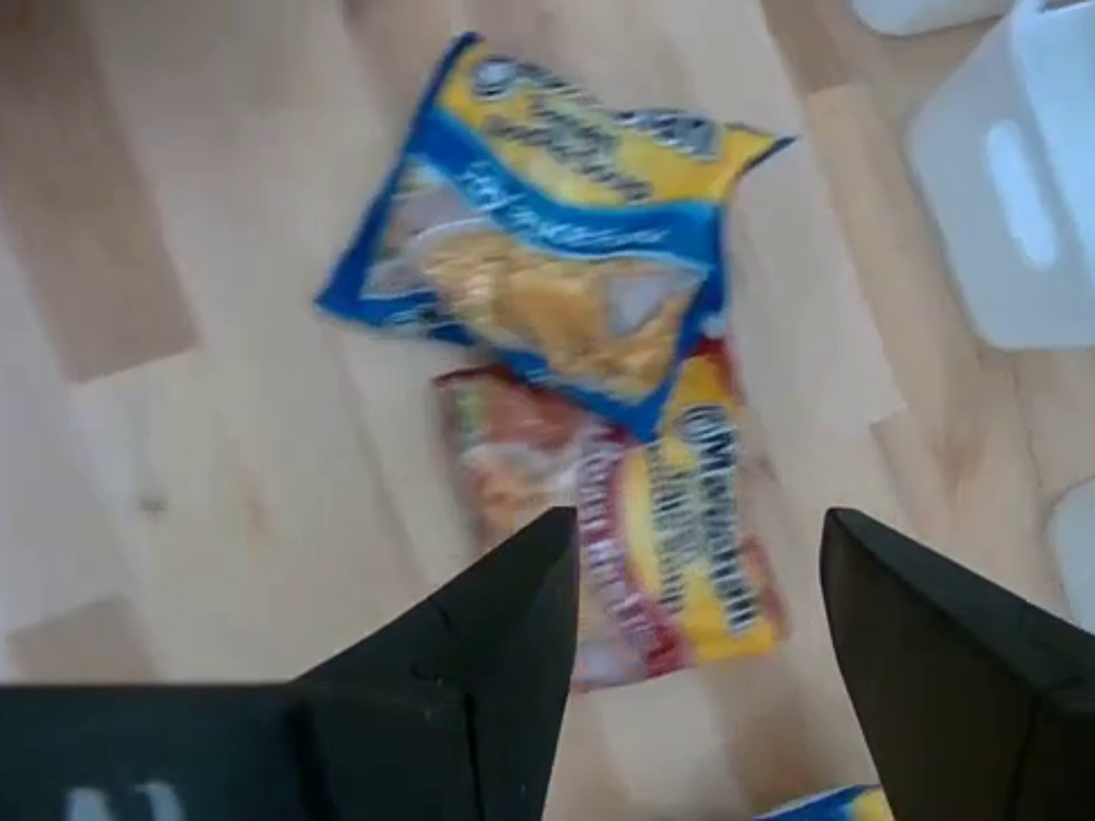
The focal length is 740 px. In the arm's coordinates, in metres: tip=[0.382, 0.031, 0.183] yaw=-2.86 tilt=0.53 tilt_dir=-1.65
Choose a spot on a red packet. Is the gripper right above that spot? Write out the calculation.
Red packet: pixel (649, 537)
Spot straight below the gripper: (567, 524)
Error right in the picture: about 0.024 m
Error up in the picture: about -0.004 m
Picture right, in the arm's axes = (cos(yaw), sin(yaw)) = (cos(-2.86), sin(-2.86)) = (-0.961, -0.278)
Picture up, in the arm's axes = (-sin(yaw), cos(yaw)) = (0.278, -0.961)
Move = error right * picture right + error up * picture up = 0.024 * (-0.961, -0.278) + (-0.004) * (0.278, -0.961) = (-0.024, -0.003) m
New position = tip + move = (0.382, 0.031) + (-0.024, -0.003) = (0.358, 0.028) m
Length of the move = sqrt((-0.024)^2 + (-0.003)^2) = 0.024 m
Lined up (within 0.02 m)? 0.024 >= 0.02, so no
